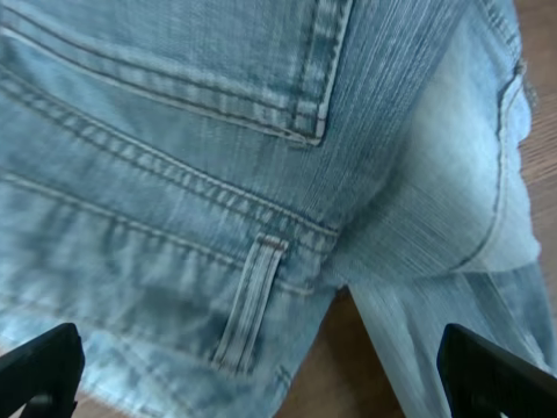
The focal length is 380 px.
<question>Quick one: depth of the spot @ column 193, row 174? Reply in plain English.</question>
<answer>Somewhere near 185 millimeters.</answer>
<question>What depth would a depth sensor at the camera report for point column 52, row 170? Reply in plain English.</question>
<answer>The camera is 171 millimeters from point column 52, row 170.</answer>
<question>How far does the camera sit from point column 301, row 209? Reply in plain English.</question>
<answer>Looks like 191 millimeters.</answer>
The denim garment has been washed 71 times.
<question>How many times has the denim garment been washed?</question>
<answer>It has been washed 71 times.</answer>
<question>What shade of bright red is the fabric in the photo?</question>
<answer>The fabric isn't red; it's light blue.</answer>
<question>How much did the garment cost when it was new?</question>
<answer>The photo can't tell us what the garment cost.</answer>
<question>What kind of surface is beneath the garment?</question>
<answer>A brown, wood-like surface</answer>
